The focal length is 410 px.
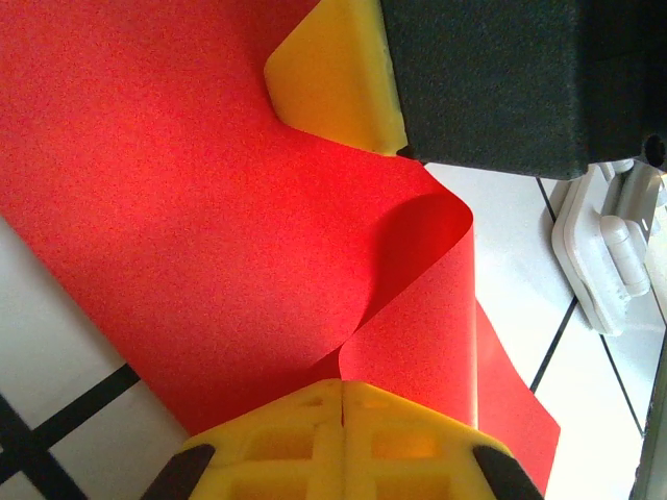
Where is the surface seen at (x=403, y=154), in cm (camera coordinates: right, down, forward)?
(1.5, -2.0, 8.3)

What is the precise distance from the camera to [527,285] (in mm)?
170

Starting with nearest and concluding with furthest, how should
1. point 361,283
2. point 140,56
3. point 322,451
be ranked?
point 322,451 → point 140,56 → point 361,283

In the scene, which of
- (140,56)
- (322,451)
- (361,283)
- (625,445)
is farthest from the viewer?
(625,445)

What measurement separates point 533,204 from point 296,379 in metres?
0.143

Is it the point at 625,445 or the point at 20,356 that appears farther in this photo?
the point at 625,445

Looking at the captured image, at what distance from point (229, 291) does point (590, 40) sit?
0.270 feet

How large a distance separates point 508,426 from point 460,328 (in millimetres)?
53

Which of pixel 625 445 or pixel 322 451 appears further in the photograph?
pixel 625 445

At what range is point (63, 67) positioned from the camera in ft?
0.244

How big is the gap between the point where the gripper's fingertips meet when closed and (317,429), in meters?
0.025

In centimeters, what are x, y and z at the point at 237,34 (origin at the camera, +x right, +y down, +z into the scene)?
(-2.3, -5.2, 9.9)

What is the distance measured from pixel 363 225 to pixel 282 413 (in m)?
0.057

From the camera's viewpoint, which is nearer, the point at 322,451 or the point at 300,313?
the point at 322,451

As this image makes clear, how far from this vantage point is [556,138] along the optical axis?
0.073 metres

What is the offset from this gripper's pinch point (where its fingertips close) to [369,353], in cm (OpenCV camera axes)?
(0.8, -0.8, 1.2)

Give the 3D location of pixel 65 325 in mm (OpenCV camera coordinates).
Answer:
(-45, 12, 69)

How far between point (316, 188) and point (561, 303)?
0.141 meters

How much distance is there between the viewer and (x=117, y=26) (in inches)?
3.21

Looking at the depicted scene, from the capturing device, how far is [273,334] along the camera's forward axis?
0.303 feet

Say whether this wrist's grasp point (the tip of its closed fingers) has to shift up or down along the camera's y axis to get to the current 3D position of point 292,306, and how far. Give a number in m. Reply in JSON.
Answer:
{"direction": "up", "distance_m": 0.022}

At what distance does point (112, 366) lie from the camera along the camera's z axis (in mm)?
72

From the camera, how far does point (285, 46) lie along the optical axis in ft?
0.289

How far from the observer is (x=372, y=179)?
118 mm

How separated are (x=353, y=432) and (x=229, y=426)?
0.021 meters

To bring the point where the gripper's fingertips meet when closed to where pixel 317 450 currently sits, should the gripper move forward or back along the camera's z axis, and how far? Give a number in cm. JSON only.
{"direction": "back", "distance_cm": 3.0}

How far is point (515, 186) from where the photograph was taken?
176mm
